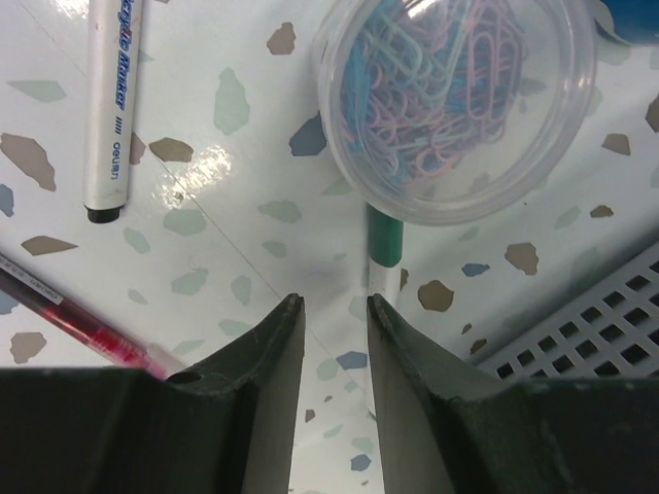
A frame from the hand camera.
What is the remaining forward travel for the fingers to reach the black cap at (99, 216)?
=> 1.2 centimeters.
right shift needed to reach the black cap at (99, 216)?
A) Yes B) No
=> B
